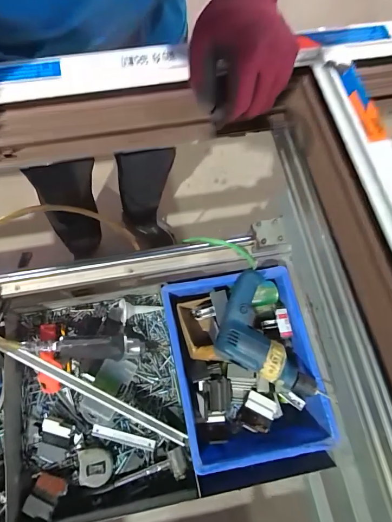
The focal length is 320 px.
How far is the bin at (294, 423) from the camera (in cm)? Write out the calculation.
Opposite edges: (230, 274), (268, 462)
Real span: about 39.3 cm
Span in pixels = sqrt((268 - 230)^2 + (462 - 274)^2) = 192 px
Depth = focal length * real span / span in pixels = 320 * 39.3 / 192 = 65.5 cm
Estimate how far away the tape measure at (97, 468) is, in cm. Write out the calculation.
Opposite edges: (95, 447), (95, 488)
Real span: about 7.8 cm
Span in pixels = 488 - 447 = 41 px
Depth = focal length * real span / span in pixels = 320 * 7.8 / 41 = 60.9 cm
